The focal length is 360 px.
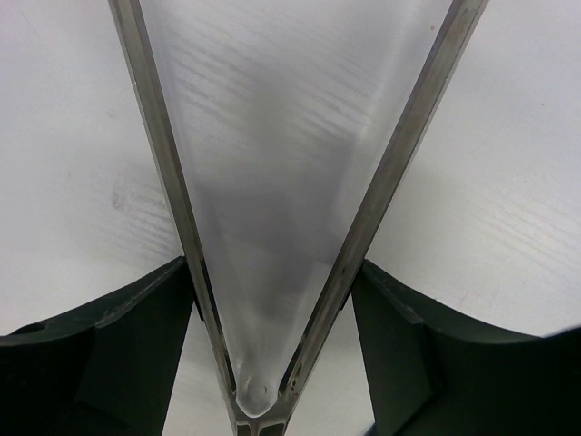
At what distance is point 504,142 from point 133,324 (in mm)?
144

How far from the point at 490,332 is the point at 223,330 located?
11.4cm

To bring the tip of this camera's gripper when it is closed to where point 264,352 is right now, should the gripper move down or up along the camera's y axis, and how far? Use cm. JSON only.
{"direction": "down", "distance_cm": 4.3}

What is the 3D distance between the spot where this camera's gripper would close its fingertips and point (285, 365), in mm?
53

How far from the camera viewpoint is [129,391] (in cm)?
8.8

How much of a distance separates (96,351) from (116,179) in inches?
3.19

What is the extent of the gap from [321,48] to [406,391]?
0.361ft

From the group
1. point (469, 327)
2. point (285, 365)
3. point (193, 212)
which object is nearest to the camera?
point (469, 327)

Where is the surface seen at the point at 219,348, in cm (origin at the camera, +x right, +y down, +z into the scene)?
(-3.1, 5.7, 16.1)

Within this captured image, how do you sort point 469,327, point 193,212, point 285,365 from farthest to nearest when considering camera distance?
point 285,365 → point 193,212 → point 469,327

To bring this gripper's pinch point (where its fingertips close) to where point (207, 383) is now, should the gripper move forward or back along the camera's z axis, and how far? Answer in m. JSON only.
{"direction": "forward", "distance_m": 0.019}

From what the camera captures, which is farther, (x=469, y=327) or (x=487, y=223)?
(x=487, y=223)

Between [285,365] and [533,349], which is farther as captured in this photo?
[285,365]

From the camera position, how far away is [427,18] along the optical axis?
12.2 centimetres

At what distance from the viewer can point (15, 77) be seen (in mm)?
123

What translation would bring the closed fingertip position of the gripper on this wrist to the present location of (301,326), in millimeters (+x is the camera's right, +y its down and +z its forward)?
(12, 29, 10)

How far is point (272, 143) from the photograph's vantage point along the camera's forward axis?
13.4cm

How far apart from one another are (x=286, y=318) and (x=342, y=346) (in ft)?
0.100

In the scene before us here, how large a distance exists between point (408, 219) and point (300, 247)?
0.151ft

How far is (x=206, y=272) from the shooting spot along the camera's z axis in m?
0.149

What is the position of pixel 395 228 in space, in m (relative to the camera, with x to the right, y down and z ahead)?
(0.045, 0.002, 0.147)

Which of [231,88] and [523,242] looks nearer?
[231,88]

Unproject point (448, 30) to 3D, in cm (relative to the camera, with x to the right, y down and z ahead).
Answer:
(5.7, -6.8, 12.3)

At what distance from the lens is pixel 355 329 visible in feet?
0.529

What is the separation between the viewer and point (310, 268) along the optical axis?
151 mm

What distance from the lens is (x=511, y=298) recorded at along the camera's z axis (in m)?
0.160

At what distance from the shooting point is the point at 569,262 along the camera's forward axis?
155 mm
